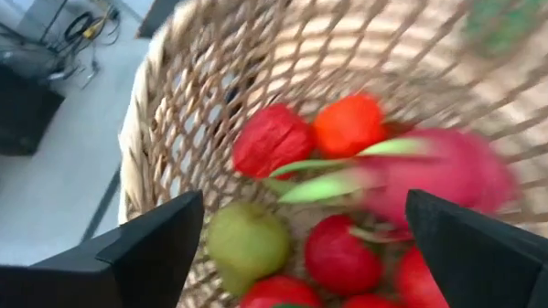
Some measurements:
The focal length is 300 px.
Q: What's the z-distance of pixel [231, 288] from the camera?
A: Estimated at 27.2 cm.
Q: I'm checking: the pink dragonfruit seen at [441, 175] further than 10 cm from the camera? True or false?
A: True.
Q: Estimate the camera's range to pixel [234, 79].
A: It's roughly 26.7 cm from the lens.
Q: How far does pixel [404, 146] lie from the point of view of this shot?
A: Roughly 21.1 cm from the viewpoint.
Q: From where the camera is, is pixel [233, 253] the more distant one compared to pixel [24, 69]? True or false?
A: False.
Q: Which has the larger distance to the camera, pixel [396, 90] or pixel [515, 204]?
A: Pixel [396, 90] lies farther out.
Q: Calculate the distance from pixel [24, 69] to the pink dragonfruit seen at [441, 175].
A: Around 246.1 cm.
